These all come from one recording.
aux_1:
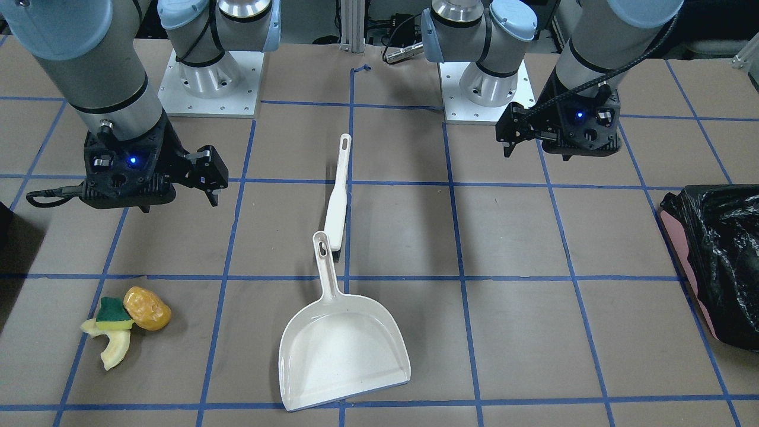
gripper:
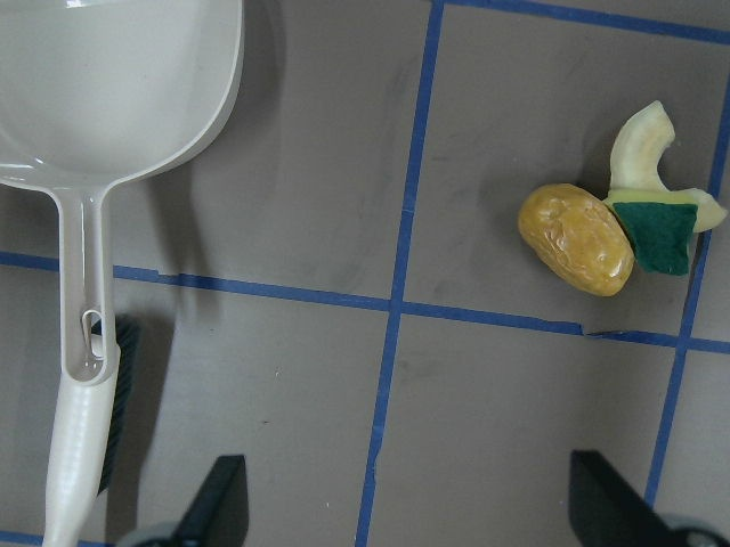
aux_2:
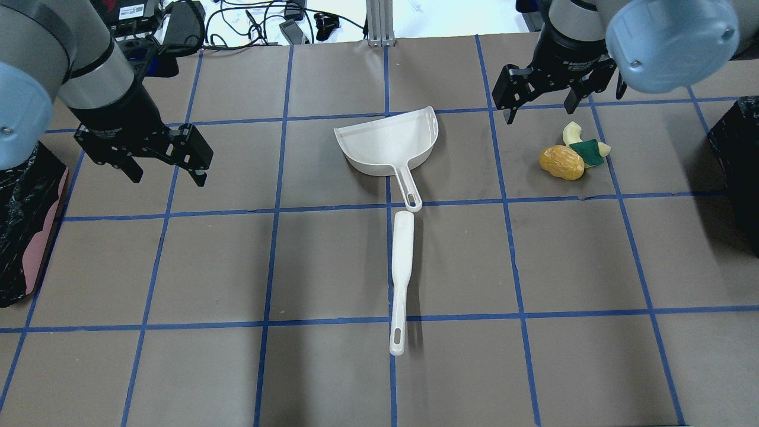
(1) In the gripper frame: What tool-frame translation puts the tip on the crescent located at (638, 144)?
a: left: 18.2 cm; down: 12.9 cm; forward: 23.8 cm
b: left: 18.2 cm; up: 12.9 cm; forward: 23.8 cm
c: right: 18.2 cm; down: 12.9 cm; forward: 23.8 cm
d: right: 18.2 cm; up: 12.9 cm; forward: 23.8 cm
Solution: d: right: 18.2 cm; up: 12.9 cm; forward: 23.8 cm
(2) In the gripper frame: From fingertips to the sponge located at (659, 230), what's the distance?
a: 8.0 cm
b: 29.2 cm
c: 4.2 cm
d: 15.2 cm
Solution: b: 29.2 cm
